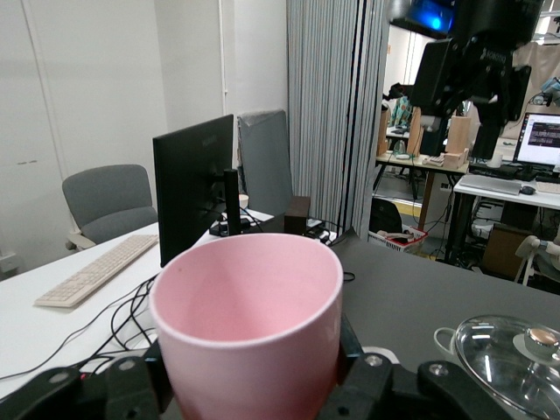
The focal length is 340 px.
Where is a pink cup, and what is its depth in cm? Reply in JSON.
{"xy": [246, 308], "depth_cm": 15.6}
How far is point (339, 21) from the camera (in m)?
2.212
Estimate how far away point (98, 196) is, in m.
1.766
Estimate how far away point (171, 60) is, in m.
2.427
